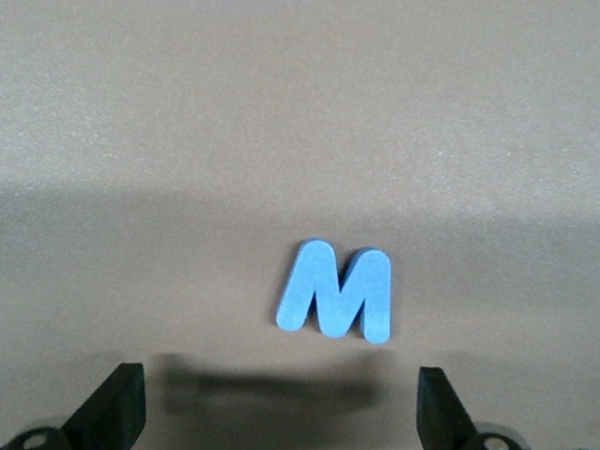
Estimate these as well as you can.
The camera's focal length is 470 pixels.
[request] Guess how far the surface at (408, 379) is from the lens.
[reply] 6.5 inches
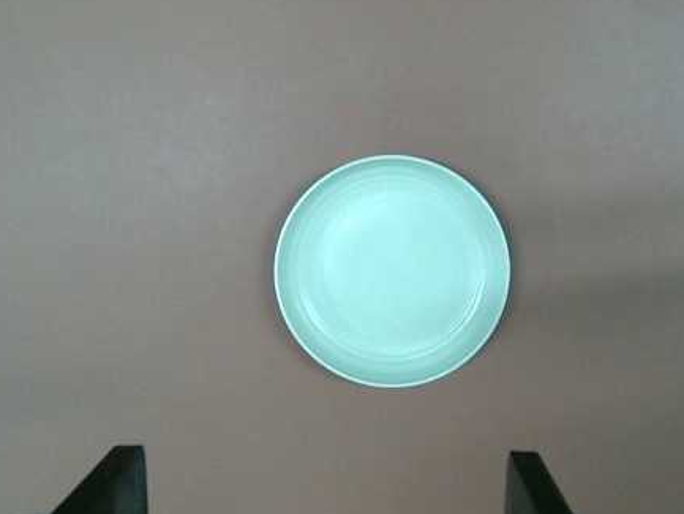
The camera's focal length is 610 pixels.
[request] Guess how far the surface at (488, 416) is from the lens.
[reply] 22.0 inches
